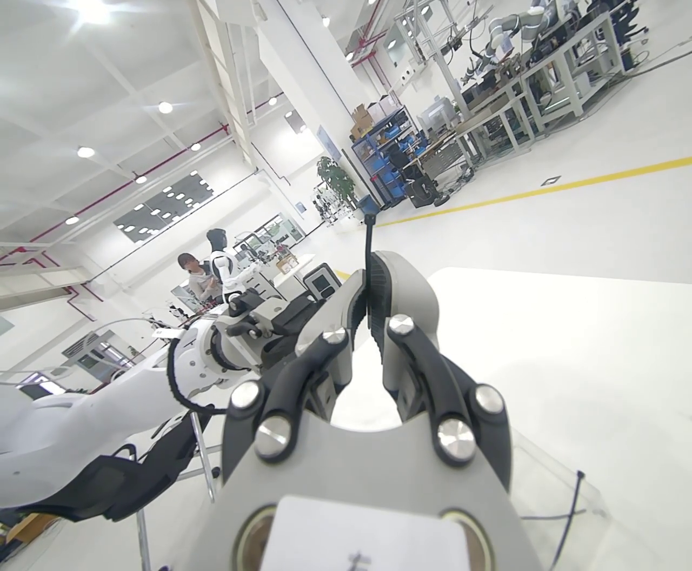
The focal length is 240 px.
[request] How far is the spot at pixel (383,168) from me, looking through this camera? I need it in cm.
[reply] 491.0
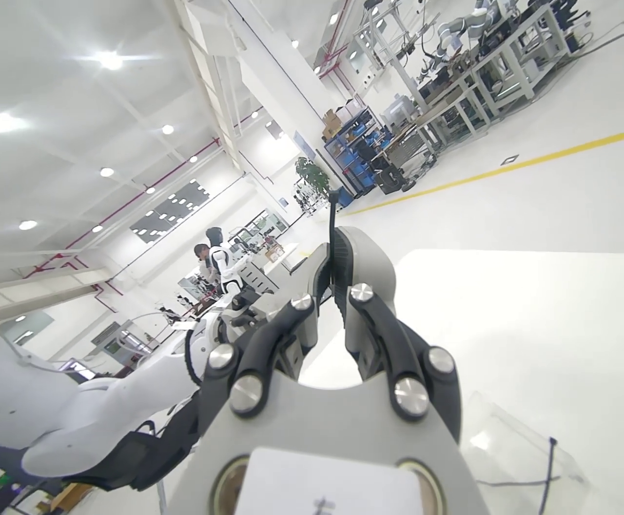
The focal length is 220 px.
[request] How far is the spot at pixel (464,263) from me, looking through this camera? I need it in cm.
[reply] 52.4
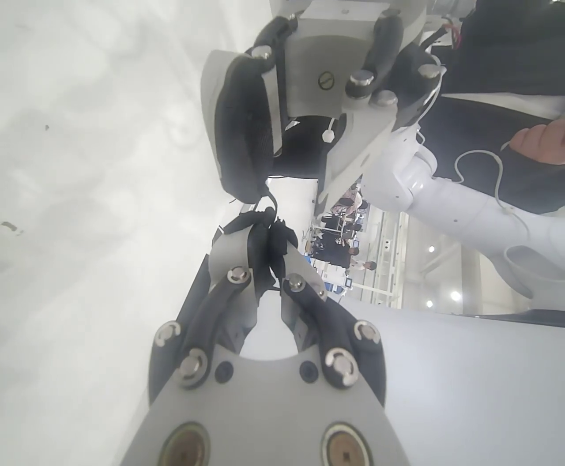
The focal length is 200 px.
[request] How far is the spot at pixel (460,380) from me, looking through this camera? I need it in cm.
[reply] 24.1
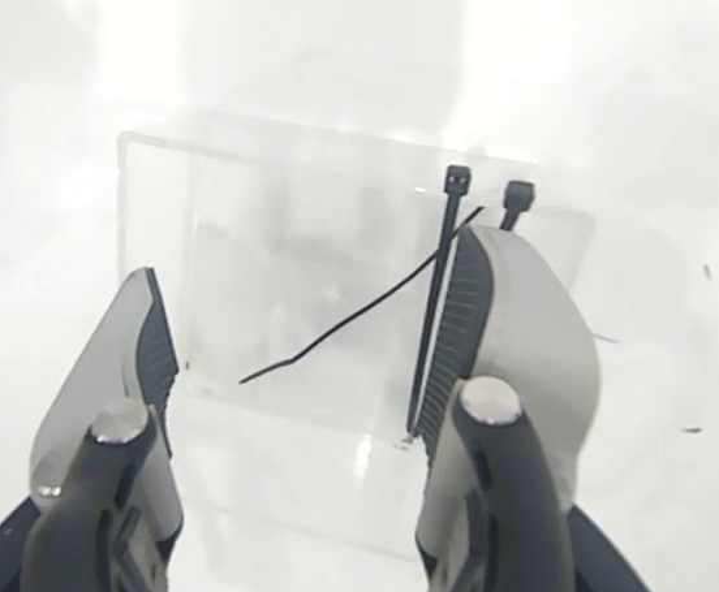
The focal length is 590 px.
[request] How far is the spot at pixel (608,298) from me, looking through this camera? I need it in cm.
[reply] 16.1
